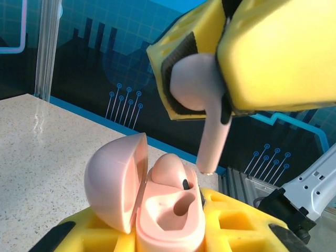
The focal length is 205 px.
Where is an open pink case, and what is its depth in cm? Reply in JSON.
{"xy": [168, 212], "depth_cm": 6.6}
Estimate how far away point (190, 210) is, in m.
0.06
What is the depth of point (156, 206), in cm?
6.6
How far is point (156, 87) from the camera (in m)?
0.68
